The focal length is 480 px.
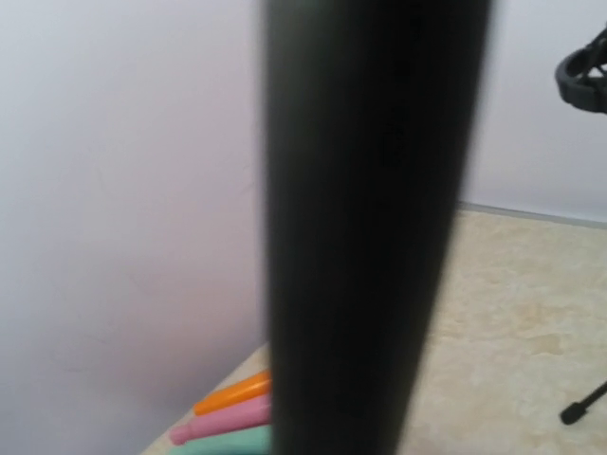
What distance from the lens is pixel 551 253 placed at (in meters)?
0.545

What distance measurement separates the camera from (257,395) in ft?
1.707

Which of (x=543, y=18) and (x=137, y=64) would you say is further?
(x=137, y=64)

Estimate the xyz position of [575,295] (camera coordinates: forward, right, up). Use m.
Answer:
(0.475, 0.297, -0.073)

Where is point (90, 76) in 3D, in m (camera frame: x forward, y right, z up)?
(0.523, -0.242, 0.176)

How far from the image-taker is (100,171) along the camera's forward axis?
0.544 m

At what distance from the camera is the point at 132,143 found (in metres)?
0.563

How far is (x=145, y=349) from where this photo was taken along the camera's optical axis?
0.598 meters

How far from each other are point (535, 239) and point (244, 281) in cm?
39.6

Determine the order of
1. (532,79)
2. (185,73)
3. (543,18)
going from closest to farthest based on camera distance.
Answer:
(543,18), (532,79), (185,73)

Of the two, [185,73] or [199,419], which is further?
[185,73]

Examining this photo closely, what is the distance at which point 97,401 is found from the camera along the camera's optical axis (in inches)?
22.24

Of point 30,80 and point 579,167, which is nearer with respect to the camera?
point 30,80

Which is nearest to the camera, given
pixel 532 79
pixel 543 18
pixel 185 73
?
pixel 543 18

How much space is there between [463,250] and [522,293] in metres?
0.125

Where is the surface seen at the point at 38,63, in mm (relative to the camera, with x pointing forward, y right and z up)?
(486, -291, 183)

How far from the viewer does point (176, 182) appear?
1.981 ft

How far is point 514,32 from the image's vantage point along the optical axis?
0.512m

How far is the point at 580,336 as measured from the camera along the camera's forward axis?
0.430 metres

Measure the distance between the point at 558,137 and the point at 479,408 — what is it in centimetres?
34.4

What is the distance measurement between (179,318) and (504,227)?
0.454 meters

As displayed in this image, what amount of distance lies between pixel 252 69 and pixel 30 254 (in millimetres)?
374

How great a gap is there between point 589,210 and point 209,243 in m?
0.504
